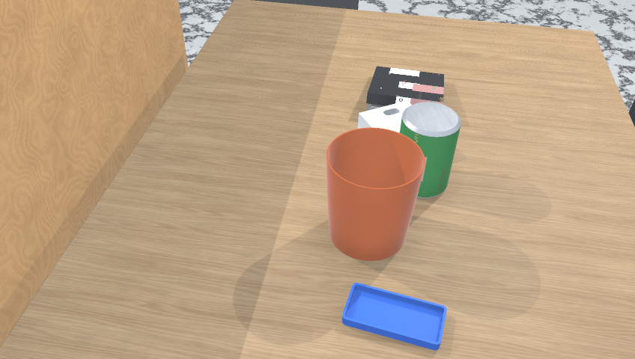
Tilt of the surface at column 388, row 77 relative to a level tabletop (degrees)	11
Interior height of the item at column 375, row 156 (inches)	5
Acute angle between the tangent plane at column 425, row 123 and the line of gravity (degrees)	90
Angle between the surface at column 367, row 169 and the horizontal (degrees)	86
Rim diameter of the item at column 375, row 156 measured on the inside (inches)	4
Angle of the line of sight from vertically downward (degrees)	49
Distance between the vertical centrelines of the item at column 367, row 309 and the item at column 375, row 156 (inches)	5
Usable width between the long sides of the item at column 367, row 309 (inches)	2
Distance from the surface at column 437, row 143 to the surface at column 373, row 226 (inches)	6
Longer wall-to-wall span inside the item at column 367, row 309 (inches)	4
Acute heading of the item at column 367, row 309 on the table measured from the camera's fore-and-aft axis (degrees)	73
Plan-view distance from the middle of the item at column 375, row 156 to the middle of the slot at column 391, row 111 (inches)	8
